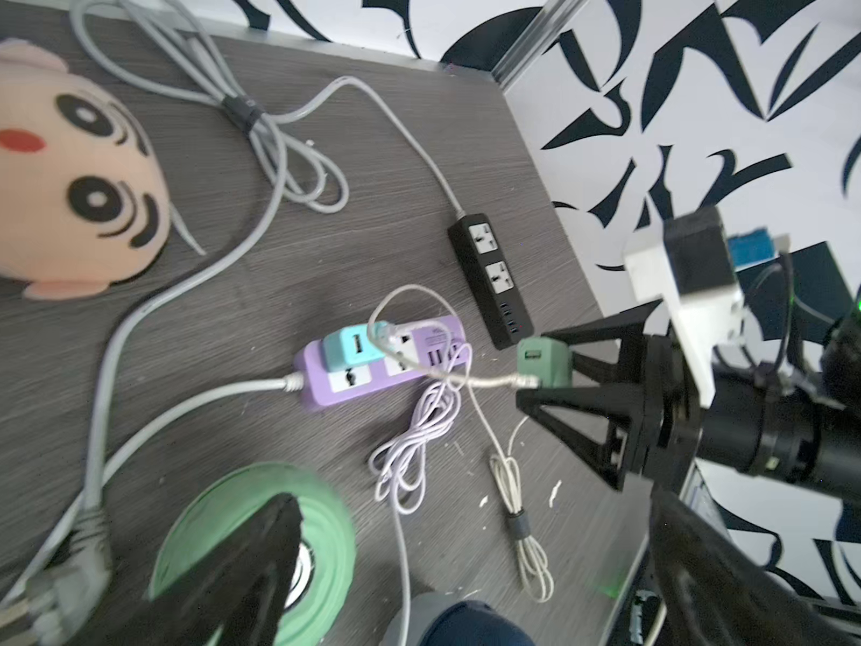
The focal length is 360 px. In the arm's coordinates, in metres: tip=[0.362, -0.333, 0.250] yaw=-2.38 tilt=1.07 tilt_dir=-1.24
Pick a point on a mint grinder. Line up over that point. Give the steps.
Mint grinder: pixel (332, 541)
Going straight down, the gripper lands at: (320, 507)
Offset right in the image: about 0.007 m
Offset up in the image: about -0.014 m
Image right, in the arm's axes = (cos(yaw), sin(yaw)) = (cos(-2.38), sin(-2.38)) = (-0.724, -0.690)
Image up, in the arm's axes = (-sin(yaw), cos(yaw)) = (0.690, -0.724)
Move = offset right * image right + offset up * image up = 0.007 * (-0.724, -0.690) + (-0.014) * (0.690, -0.724) = (-0.015, 0.005) m
Target = tip + move = (0.362, -0.333) + (-0.015, 0.005) = (0.347, -0.328) m
Distance to move = sqrt((-0.015)^2 + 0.005^2) = 0.016 m
Lined up before moving (within 0.02 m)? 0.016 < 0.02, so yes
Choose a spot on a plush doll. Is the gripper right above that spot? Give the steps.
Plush doll: pixel (47, 168)
Going straight down, the gripper lands at: (320, 507)
Offset right in the image: about -0.148 m
Offset up in the image: about 0.137 m
Image right, in the arm's axes = (cos(yaw), sin(yaw)) = (cos(-2.38), sin(-2.38)) = (-0.724, -0.690)
Image up, in the arm's axes = (-sin(yaw), cos(yaw)) = (0.690, -0.724)
Move = offset right * image right + offset up * image up = -0.148 * (-0.724, -0.690) + 0.137 * (0.690, -0.724) = (0.202, 0.003) m
Target = tip + move = (0.362, -0.333) + (0.202, 0.003) = (0.564, -0.330) m
Distance to move = sqrt(0.202^2 + 0.003^2) = 0.202 m
Lined up (within 0.02 m)? 0.202 >= 0.02, so no
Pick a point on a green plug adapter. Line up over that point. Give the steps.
Green plug adapter: pixel (544, 360)
Going straight down, the gripper lands at: (320, 507)
Offset right in the image: about 0.112 m
Offset up in the image: about 0.080 m
Image right, in the arm's axes = (cos(yaw), sin(yaw)) = (cos(-2.38), sin(-2.38)) = (-0.724, -0.690)
Image up, in the arm's axes = (-sin(yaw), cos(yaw)) = (0.690, -0.724)
Move = offset right * image right + offset up * image up = 0.112 * (-0.724, -0.690) + 0.080 * (0.690, -0.724) = (-0.026, -0.135) m
Target = tip + move = (0.362, -0.333) + (-0.026, -0.135) = (0.336, -0.468) m
Distance to move = sqrt((-0.026)^2 + (-0.135)^2) = 0.137 m
Lined up before moving (within 0.02 m)? 0.137 >= 0.02, so no
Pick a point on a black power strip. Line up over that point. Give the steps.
Black power strip: pixel (493, 280)
Going straight down, the gripper lands at: (320, 507)
Offset right in the image: about 0.192 m
Offset up in the image: about 0.227 m
Image right, in the arm's axes = (cos(yaw), sin(yaw)) = (cos(-2.38), sin(-2.38)) = (-0.724, -0.690)
Image up, in the arm's axes = (-sin(yaw), cos(yaw)) = (0.690, -0.724)
Move = offset right * image right + offset up * image up = 0.192 * (-0.724, -0.690) + 0.227 * (0.690, -0.724) = (0.018, -0.297) m
Target = tip + move = (0.362, -0.333) + (0.018, -0.297) = (0.380, -0.630) m
Distance to move = sqrt(0.018^2 + (-0.297)^2) = 0.298 m
Lined up before moving (within 0.02 m)? 0.298 >= 0.02, so no
